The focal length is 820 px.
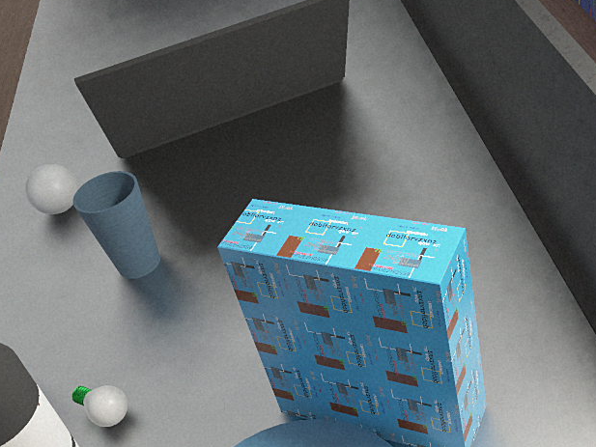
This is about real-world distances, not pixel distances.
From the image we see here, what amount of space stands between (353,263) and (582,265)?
0.346m

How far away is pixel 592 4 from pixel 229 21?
1510mm

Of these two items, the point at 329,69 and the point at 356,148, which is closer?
the point at 356,148

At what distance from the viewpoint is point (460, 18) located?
3.504ft

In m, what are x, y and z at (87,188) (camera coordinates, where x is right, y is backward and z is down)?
(-0.234, -0.922, -0.039)

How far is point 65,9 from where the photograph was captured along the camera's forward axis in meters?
1.619

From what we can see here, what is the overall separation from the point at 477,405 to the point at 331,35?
0.559 m

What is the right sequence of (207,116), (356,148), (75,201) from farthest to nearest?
(207,116) → (356,148) → (75,201)

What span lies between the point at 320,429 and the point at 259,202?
212mm

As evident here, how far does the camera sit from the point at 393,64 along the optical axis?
46.86 inches

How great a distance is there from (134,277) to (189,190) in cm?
16.0

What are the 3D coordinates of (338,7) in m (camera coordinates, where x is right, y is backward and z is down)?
(0.050, -1.004, -0.266)

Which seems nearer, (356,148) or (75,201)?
(75,201)

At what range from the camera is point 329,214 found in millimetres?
623

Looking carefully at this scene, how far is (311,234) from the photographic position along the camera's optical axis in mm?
611

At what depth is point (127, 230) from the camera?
89.9 cm

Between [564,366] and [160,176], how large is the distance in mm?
597

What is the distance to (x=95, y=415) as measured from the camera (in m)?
0.769

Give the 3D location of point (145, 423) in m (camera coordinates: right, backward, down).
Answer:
(-0.145, -0.784, 0.190)

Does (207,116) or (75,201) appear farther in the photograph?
(207,116)

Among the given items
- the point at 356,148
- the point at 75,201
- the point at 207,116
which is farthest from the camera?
the point at 207,116

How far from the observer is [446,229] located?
0.582 meters

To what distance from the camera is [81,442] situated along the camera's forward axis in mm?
784
